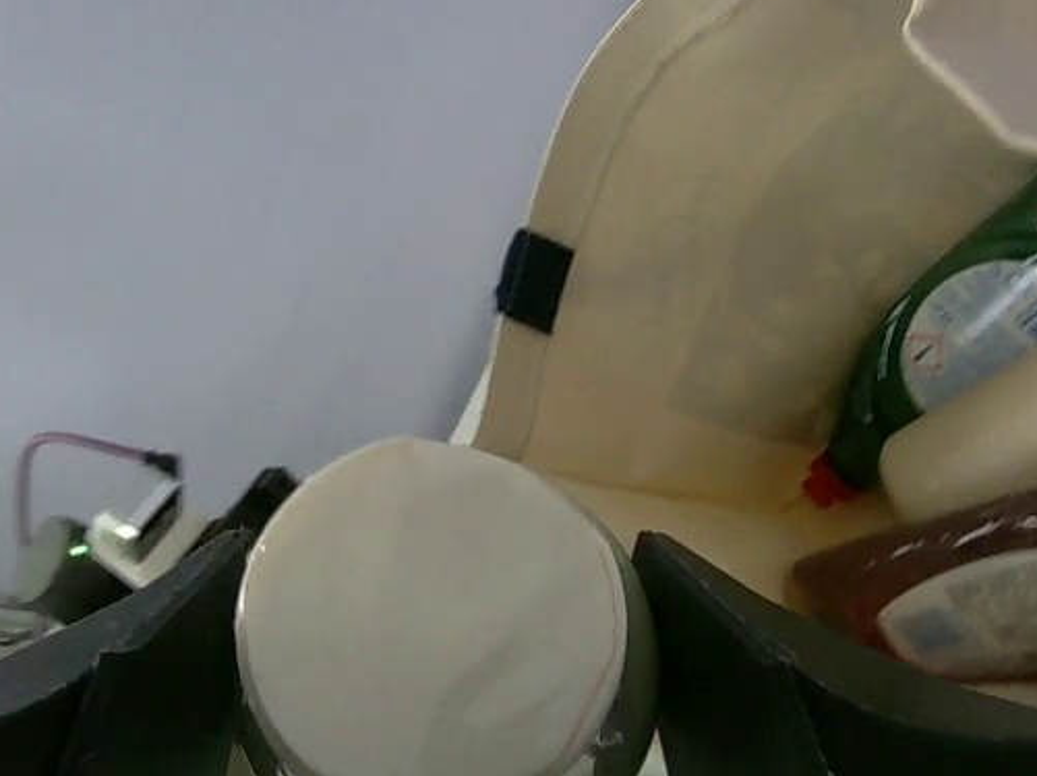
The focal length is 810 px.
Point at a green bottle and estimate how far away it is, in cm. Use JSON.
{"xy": [978, 311], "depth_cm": 35.2}
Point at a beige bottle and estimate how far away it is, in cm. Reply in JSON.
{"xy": [1006, 439], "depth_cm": 32.0}
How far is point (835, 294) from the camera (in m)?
0.37
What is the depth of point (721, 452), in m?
0.40
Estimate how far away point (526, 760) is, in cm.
9.9
